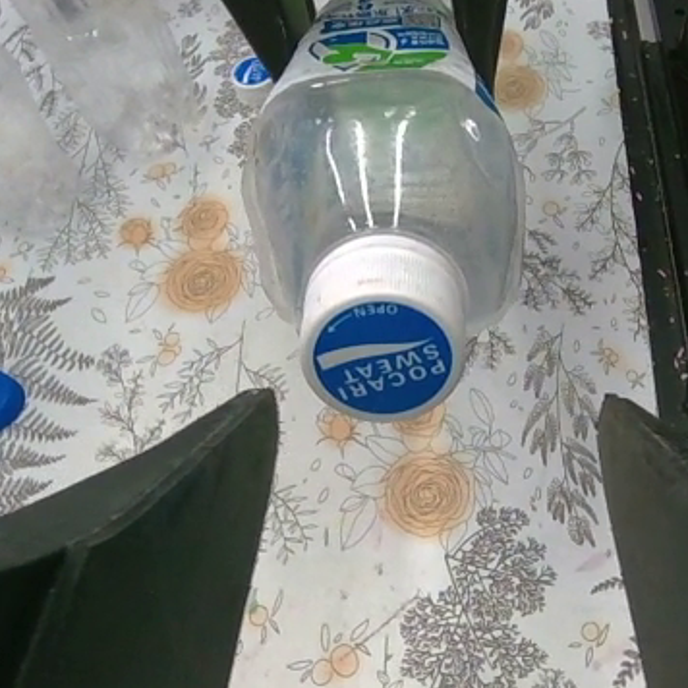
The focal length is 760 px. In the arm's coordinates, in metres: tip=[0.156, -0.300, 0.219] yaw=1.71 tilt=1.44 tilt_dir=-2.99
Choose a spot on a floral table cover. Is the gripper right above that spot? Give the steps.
Floral table cover: at (435, 630)
Where the gripper would land: (437, 411)
Offset right in the picture ≈ -0.016 m
Offset up in the picture ≈ -0.007 m
Picture right, in the arm's axes = (cos(yaw), sin(yaw)) = (cos(1.71), sin(1.71)) = (-0.139, 0.990)
Picture up, in the arm's axes = (-sin(yaw), cos(yaw)) = (-0.990, -0.139)
Move = offset right · picture right + offset up · picture up = -0.016 · (-0.139, 0.990) + (-0.007) · (-0.990, -0.139) = (0.009, -0.015) m
New position = tip + move = (0.156, -0.300) + (0.009, -0.015) = (0.165, -0.315) m
Length of the move = √(0.009² + (-0.015)²) = 0.017 m
Lined up (within 0.02 m)? 0.017 < 0.02, so yes
